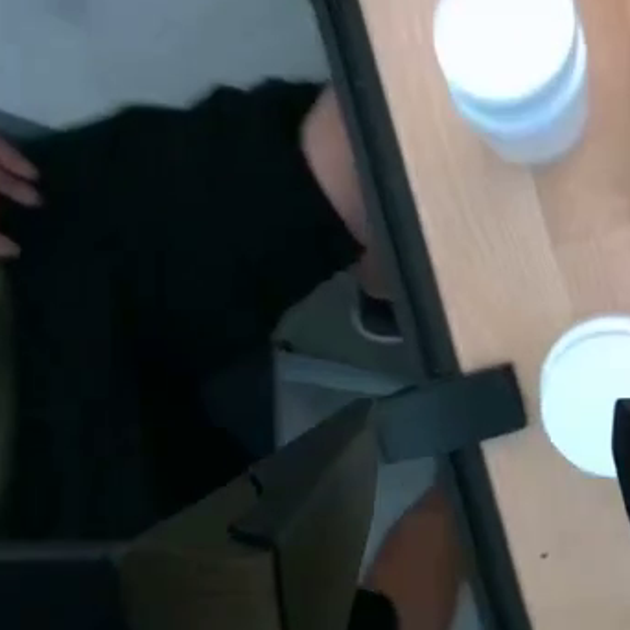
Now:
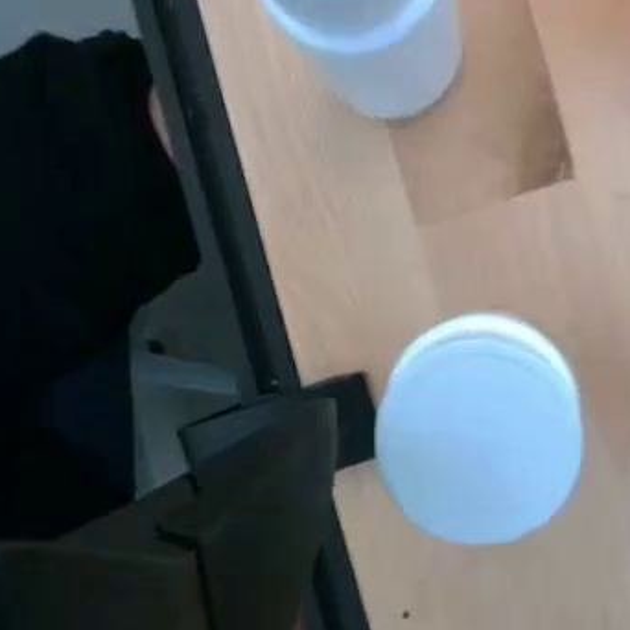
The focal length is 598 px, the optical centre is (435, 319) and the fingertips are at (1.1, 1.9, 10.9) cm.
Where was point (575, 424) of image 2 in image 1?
out of view
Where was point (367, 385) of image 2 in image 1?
[514, 372]
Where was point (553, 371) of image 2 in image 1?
out of view
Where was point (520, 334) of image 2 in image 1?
out of view
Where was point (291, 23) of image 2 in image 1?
[474, 114]
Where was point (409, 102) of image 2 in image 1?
[549, 153]
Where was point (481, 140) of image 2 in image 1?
[605, 177]
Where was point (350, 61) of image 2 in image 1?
[511, 136]
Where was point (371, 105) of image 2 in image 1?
[519, 157]
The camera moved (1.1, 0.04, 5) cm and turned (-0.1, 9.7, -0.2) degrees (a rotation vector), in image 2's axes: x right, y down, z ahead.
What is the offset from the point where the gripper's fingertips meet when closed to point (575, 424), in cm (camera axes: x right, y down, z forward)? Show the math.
Match in image 1: out of view, so can't triangulate
Depth by eye ≈ 10.0 cm
Right of the camera = (x − centre x) × depth ÷ focal length = (575 − 435) × 10.0 ÷ 598 = 2.3 cm
Down from the camera = (y − centre y) × depth ÷ focal length = (424 − 319) × 10.0 ÷ 598 = 1.8 cm
From the fingertips = (right, down, depth) − fingertips = (2.3, 1.8, 10.0) − (1.1, 1.9, 10.9) = (1.2, -0.1, -0.9) cm
Would closing now pinch that exact spot? yes
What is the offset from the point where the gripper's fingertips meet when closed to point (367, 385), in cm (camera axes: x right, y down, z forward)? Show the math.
Match in image 1: (514, 372)
Lens distortion: small
With the camera's turn undone = (514, 372) rotated by (0.1, -9.7, 0.2) degrees = (412, 371)
Disparity in x = 412 − 367 = 45 px
Pixels from centre = 412 − 435 = -23 px
Depth = (focal length × move right − pixels from centre × move ahead) ÷ disparity = (598 × 1.1 − (-23) × 5) ÷ 45 = (657.8 − (-115)) ÷ 45 = 772.8 ÷ 45 = 17.2 cm
Right of the camera = (x − centre x) × depth ÷ focal length = (367 − 435) × 17.2 ÷ 598 = -2.0 cm
Down from the camera = (y − centre y) × depth ÷ focal length = (385 − 319) × 17.2 ÷ 598 = 1.9 cm
From the fingertips = (right, down, depth) − fingertips = (-2.0, 1.9, 17.2) − (1.1, 1.9, 10.9) = (-3.1, 0.0, 6.3) cm
Would closing now pinch that exact spot? no
